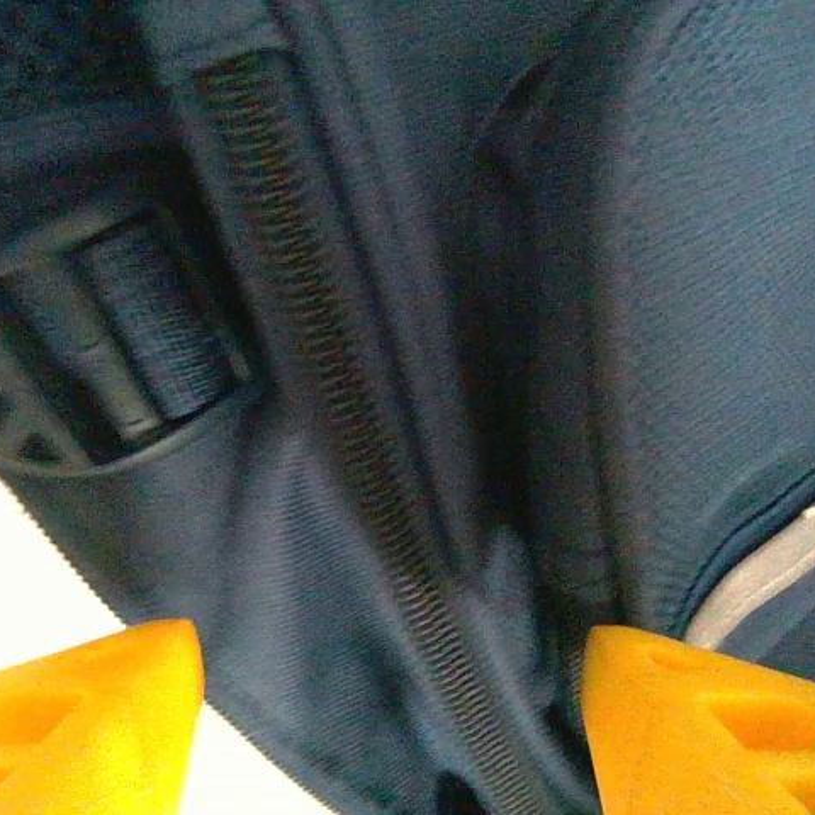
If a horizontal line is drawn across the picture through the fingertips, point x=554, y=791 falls below it.
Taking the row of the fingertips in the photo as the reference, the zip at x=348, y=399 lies above it.
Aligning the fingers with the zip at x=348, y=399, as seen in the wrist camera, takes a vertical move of 36mm up.
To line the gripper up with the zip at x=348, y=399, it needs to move 6mm to the left.
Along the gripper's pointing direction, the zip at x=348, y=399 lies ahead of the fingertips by 7mm.
